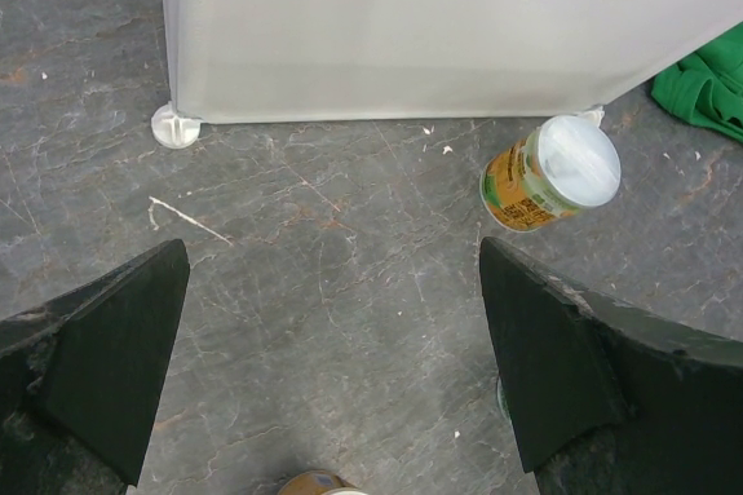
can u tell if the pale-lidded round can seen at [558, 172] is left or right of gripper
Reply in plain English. The pale-lidded round can seen at [558, 172] is positioned to the gripper's right.
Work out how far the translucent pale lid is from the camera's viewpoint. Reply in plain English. The translucent pale lid has a depth from the camera of 15.1 inches.
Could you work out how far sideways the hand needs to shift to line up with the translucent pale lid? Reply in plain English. Centering the tool tip on the translucent pale lid calls for a sideways translation of 7.3 inches right.
